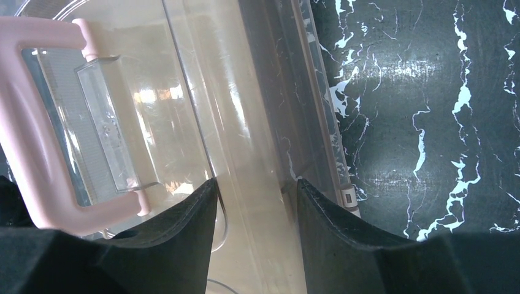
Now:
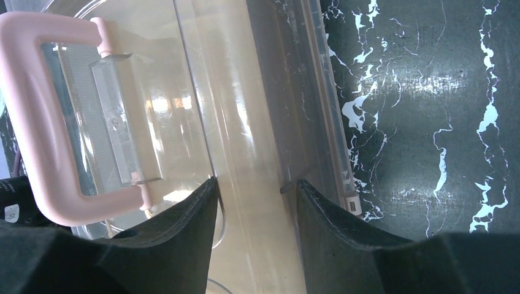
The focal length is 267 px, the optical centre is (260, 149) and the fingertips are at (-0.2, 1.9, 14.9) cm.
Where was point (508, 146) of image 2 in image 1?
[480, 125]
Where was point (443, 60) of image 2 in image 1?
[420, 43]
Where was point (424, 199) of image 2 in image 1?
[405, 179]
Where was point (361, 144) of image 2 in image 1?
[344, 128]
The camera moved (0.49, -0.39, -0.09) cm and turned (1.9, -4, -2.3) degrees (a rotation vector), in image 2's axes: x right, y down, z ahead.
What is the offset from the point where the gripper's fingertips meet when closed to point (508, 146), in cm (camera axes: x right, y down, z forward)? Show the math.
Match in image 1: (480, 125)
Lens distortion: small
Corrected for the turn = (480, 125) rotated by (-1.9, 4, 2.3) degrees = (513, 142)
Disparity in x = 513 - 508 = 5 px, too small to triangulate
Depth by eye ≈ 25.6 cm
Right of the camera ≈ 24.1 cm
Down from the camera ≈ -0.3 cm
From the fingertips = (right, down, depth) - fingertips = (24.1, -0.3, 25.6) - (-0.2, 1.9, 14.9) = (24.3, -2.2, 10.7) cm
If I closed now, would that point be between the fingertips? no
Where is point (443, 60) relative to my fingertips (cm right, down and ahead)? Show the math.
Match in image 1: (420, 43)
Lens distortion: small
Corrected for the turn = (420, 43) rotated by (-1.9, 4, 2.3) degrees = (448, 56)
Disparity in x = 448 - 443 = 5 px, too small to triangulate
Depth by eye ≈ 26.5 cm
Right of the camera ≈ 18.4 cm
Down from the camera ≈ -9.0 cm
From the fingertips = (right, down, depth) - fingertips = (18.4, -9.0, 26.5) - (-0.2, 1.9, 14.9) = (18.6, -10.9, 11.6) cm
If I closed now, would that point be between the fingertips? no
